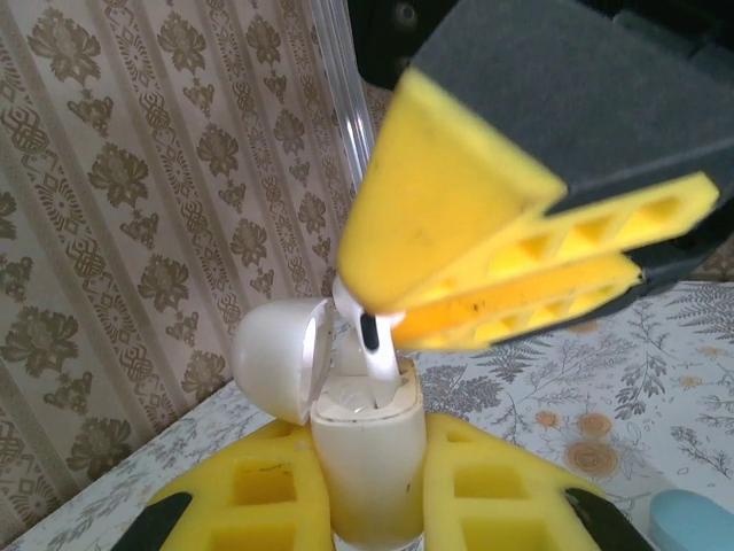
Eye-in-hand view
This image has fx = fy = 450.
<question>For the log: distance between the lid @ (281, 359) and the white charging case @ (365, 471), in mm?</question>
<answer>22 millimetres.</answer>
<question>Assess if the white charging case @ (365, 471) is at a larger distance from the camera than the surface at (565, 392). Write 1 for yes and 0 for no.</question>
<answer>0</answer>
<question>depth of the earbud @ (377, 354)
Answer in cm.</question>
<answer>7.7 centimetres.</answer>
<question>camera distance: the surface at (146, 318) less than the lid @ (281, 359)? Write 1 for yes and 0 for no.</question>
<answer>0</answer>
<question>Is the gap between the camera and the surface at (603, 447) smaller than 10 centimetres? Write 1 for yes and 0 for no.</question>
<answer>0</answer>
